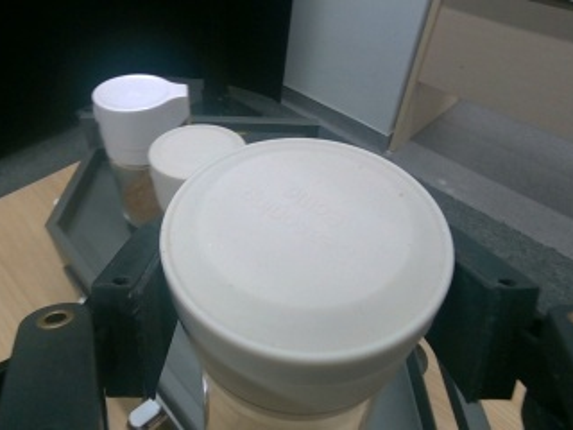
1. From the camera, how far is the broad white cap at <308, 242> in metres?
Roughly 0.08 m
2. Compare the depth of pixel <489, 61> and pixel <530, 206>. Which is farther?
Pixel <530, 206>
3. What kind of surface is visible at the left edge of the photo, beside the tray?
A light wood-look surface
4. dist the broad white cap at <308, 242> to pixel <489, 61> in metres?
Roughly 1.62 m
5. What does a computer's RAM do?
It temporarily holds the data and programs that the computer is currently using.
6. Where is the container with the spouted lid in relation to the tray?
It is standing in the grey tray.
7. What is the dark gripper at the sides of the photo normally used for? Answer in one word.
Grasping
